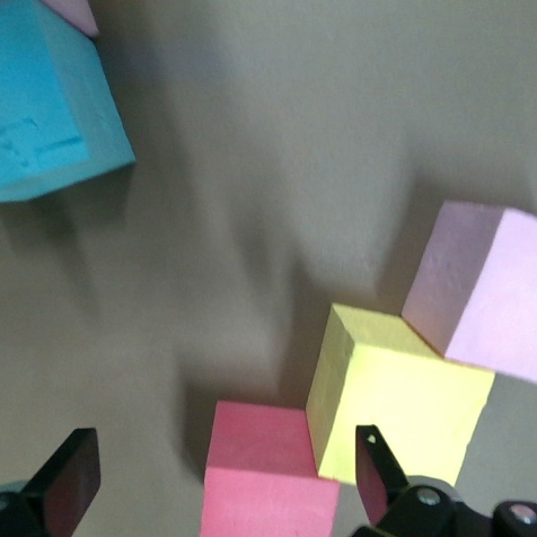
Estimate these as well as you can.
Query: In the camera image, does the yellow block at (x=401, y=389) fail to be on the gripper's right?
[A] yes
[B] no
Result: B
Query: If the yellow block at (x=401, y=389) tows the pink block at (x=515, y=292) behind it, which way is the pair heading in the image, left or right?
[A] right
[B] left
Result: B
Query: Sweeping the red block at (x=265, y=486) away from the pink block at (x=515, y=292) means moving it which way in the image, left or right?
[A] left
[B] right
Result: A
